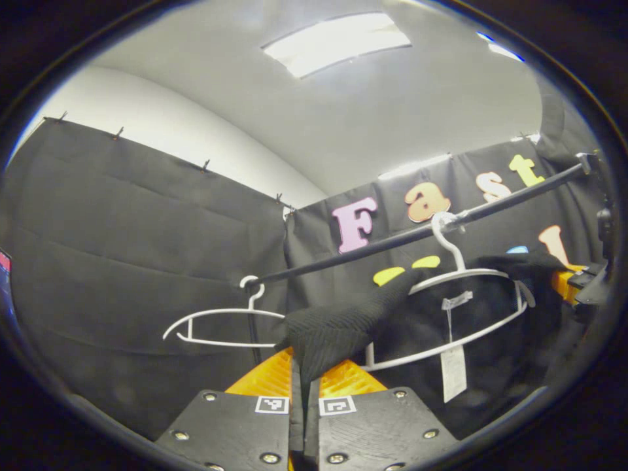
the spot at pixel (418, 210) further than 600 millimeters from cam Yep.
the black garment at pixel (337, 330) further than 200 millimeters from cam Nope.
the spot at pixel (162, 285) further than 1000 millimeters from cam Nope.
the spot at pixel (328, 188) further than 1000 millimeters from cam Yep.
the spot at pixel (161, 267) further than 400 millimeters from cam Yep.
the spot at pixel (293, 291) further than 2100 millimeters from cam Nope.
